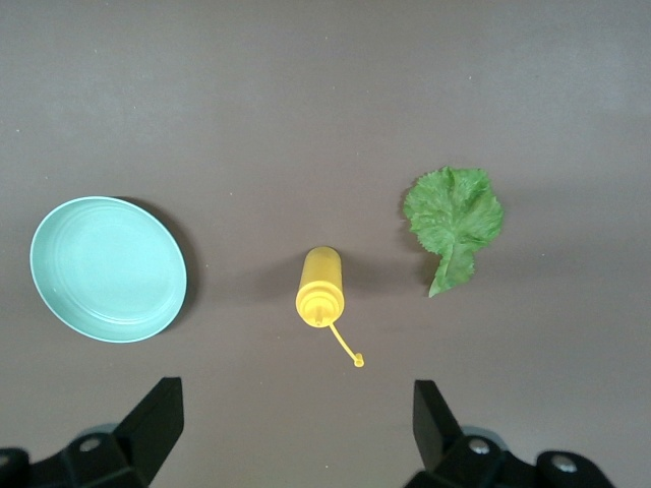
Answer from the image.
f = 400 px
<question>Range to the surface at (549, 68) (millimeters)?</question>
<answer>448</answer>
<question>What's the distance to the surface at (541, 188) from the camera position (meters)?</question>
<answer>0.486</answer>
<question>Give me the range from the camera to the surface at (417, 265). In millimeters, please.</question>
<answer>517</answer>
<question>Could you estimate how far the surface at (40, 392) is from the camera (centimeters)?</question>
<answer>58.1</answer>
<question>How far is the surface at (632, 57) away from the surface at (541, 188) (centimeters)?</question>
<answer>16.9</answer>
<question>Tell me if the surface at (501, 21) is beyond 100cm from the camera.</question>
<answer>No.</answer>
